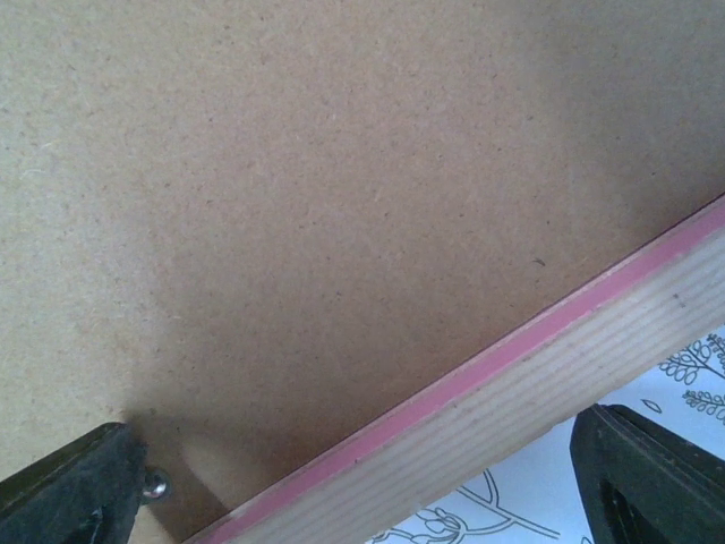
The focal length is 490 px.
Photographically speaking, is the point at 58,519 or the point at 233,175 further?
the point at 233,175

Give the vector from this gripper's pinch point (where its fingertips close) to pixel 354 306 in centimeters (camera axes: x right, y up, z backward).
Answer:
(-0.1, 2.8, -0.2)

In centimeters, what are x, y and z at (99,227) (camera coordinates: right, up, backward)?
(-5.1, 0.9, -9.3)

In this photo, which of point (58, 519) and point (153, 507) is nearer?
point (58, 519)

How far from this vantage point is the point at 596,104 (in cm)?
9.2

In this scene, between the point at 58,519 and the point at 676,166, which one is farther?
the point at 676,166

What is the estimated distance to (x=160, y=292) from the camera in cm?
9.6

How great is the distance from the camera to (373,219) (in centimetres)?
9.4

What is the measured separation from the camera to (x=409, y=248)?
95 mm

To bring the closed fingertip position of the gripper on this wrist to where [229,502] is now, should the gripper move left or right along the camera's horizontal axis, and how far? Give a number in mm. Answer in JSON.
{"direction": "left", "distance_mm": 28}

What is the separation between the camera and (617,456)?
0.277 feet

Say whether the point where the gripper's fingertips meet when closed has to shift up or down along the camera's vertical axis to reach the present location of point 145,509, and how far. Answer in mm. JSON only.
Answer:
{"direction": "down", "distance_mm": 17}

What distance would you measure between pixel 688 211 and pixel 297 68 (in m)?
0.08

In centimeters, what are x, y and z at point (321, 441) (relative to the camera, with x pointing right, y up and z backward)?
(-0.9, -3.6, -10.2)

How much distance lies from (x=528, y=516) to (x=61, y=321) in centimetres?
11.0

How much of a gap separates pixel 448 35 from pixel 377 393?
7.0cm

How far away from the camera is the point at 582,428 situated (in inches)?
3.86

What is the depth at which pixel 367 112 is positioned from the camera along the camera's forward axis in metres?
0.09

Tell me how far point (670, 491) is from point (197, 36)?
0.11 metres

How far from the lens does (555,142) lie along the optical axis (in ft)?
0.30

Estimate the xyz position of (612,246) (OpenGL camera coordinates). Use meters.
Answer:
(0.049, 0.005, -0.096)

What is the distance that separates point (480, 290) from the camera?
0.319ft

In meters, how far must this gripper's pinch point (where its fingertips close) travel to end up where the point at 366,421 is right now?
0.008

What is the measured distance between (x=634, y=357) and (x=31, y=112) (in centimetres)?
12.0

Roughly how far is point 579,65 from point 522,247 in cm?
3.5
